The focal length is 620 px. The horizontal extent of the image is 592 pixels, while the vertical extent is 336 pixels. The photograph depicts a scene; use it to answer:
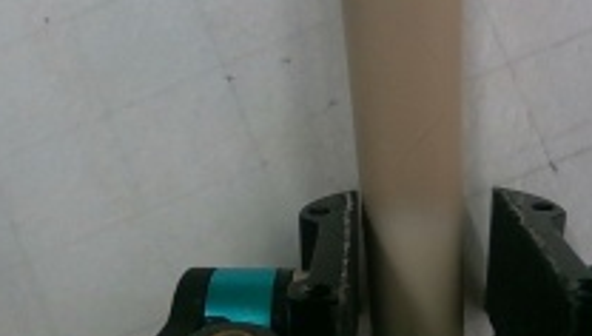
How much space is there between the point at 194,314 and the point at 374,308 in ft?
0.095

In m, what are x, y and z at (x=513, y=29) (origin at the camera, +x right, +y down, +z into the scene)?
(0.039, -0.025, 0.110)

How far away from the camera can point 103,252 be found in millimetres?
117

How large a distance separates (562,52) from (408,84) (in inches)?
1.54

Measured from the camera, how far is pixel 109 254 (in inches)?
4.59

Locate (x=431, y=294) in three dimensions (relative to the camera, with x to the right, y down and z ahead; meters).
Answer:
(0.020, 0.019, 0.088)

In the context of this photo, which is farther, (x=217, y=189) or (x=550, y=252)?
(x=217, y=189)

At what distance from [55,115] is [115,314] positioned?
0.127 ft

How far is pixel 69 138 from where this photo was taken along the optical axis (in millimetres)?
120

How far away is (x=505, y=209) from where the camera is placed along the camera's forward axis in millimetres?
85

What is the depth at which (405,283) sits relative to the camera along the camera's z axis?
8.8 cm

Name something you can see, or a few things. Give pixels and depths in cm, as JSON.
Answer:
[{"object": "handle", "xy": [405, 92], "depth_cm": 8.8}]

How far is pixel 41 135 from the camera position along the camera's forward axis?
121 millimetres

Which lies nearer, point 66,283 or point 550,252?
point 550,252

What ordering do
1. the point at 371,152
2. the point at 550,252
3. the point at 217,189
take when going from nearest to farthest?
the point at 550,252 < the point at 371,152 < the point at 217,189

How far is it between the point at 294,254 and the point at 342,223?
29 millimetres

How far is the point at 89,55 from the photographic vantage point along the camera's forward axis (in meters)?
0.121

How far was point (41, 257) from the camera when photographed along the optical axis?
11.8 cm
